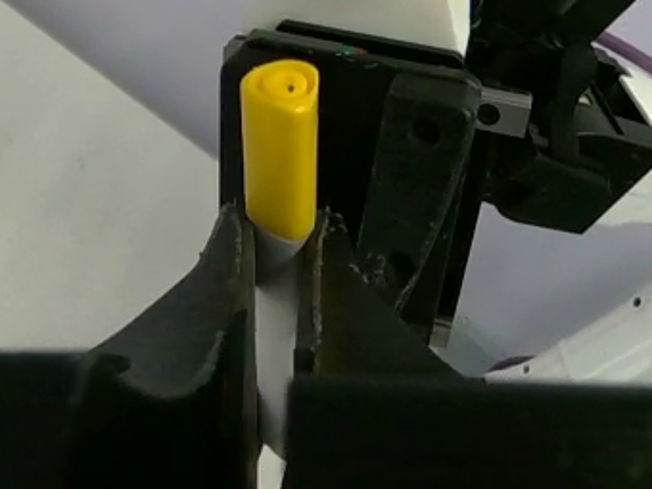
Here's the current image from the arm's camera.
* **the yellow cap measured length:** 3.0 cm
